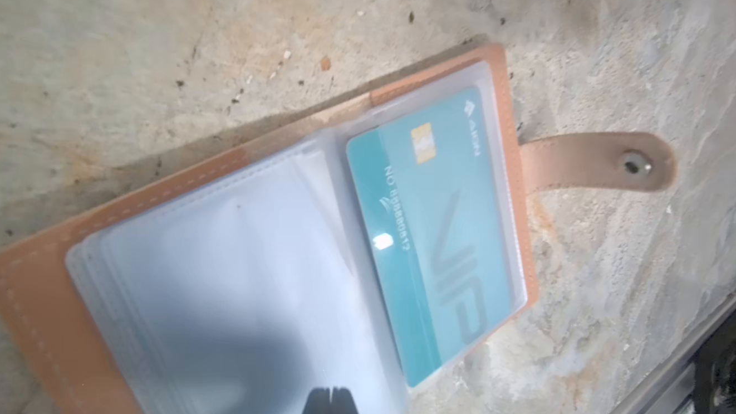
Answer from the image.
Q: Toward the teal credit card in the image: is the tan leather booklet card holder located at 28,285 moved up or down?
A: up
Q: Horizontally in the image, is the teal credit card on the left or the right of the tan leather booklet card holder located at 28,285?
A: right
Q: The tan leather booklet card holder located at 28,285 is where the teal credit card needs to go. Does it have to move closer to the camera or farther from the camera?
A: closer
